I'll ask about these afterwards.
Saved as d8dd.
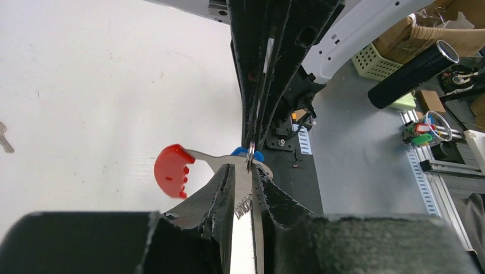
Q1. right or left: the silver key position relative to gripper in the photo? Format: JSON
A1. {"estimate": "left"}

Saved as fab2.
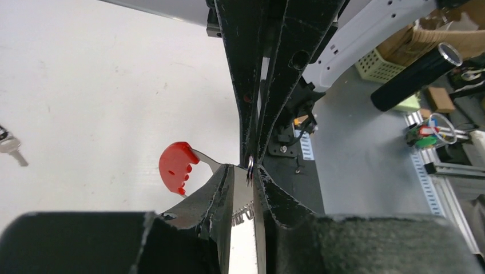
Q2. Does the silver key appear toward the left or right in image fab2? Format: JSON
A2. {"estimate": "left"}

